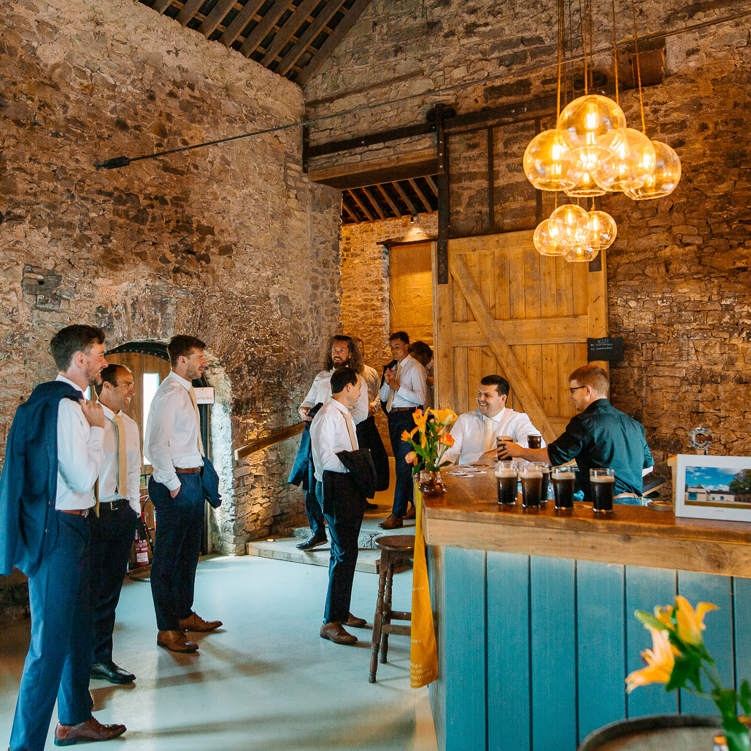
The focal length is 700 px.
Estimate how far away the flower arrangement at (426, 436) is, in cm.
361.5
